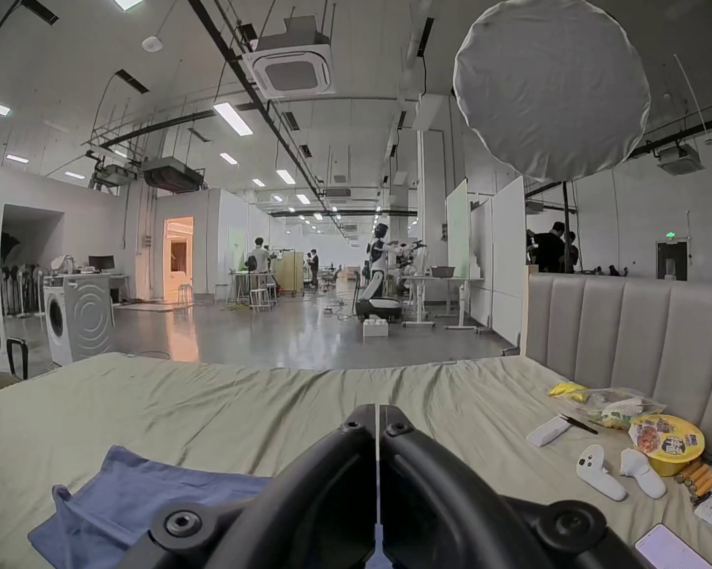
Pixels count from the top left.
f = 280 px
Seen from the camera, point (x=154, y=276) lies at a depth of 6.54m.
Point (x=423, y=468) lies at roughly 0.07m from the camera.
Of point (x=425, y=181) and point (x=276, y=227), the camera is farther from point (x=276, y=227).
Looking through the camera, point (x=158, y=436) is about 0.48m away.
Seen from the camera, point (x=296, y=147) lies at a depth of 7.01m.
